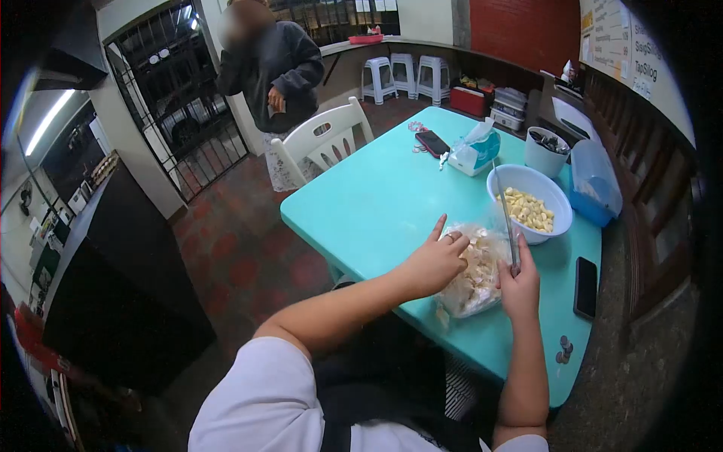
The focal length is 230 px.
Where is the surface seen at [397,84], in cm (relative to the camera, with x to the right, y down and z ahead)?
(59.1, -200.0, 261.5)

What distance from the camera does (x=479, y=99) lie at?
196.2 cm

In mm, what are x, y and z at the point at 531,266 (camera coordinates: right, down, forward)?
(266, 51, 270)

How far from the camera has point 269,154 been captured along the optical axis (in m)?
1.130

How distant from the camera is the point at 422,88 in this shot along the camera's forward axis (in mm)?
2546

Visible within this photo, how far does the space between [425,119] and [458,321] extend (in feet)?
2.711

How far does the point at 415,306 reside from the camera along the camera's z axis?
405 millimetres

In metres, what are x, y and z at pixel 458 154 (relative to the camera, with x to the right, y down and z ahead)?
(0.323, -0.242, 0.634)

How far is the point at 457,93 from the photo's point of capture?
2.109 metres

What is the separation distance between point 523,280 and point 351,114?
0.864m

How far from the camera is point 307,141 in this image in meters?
0.798

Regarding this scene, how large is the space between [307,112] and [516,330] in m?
1.062

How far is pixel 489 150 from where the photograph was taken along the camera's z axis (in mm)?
618

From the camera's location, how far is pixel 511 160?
649mm

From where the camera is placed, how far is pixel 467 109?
219.2cm
